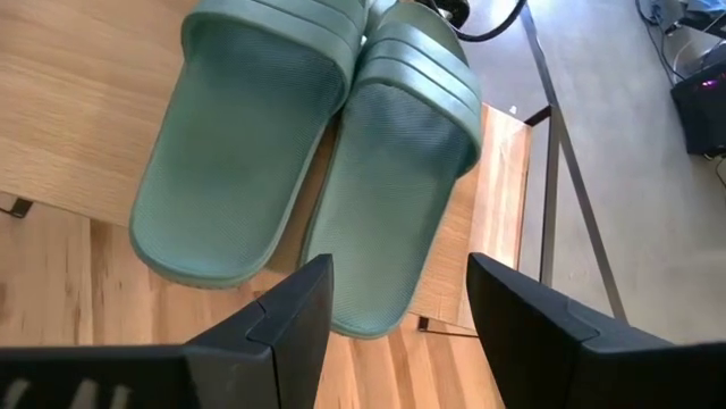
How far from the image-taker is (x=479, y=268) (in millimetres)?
96

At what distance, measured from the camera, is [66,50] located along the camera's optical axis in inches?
8.83

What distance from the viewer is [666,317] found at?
1835mm

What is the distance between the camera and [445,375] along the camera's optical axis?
0.41m

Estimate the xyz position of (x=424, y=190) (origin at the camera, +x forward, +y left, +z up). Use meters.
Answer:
(0.262, -0.040, 0.011)

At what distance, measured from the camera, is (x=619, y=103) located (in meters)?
2.20

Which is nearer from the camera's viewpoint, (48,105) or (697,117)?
(48,105)

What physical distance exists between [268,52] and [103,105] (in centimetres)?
10.6

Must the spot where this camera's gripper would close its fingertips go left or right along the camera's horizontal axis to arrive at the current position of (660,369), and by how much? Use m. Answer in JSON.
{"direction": "right", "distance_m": 0.025}

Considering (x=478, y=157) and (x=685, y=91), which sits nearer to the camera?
(x=478, y=157)

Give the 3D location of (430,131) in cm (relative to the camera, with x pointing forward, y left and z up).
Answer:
(25.0, -4.2, 5.0)

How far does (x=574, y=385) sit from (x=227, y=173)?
19.5 cm

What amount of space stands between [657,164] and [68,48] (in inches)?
106.72

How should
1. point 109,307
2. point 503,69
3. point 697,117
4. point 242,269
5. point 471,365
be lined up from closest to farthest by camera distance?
point 242,269, point 109,307, point 471,365, point 503,69, point 697,117

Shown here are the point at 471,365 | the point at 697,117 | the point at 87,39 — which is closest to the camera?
the point at 87,39

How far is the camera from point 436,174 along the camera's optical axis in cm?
26.1

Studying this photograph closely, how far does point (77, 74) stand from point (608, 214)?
220.2 cm

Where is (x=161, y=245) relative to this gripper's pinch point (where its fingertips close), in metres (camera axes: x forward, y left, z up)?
(0.075, 0.115, -0.002)

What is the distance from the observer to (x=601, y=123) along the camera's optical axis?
2089 millimetres

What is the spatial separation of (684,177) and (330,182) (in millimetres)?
2774

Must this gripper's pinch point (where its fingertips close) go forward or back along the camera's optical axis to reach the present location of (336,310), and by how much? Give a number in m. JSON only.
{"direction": "forward", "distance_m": 0.103}

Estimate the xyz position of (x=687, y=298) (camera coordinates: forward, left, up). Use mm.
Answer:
(1932, -1686, -488)

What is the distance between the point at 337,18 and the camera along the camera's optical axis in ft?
0.76

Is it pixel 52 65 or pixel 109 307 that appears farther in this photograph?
pixel 109 307

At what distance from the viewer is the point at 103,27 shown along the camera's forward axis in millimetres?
236

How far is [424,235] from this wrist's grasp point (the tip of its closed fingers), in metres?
0.14

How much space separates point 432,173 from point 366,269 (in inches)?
3.31
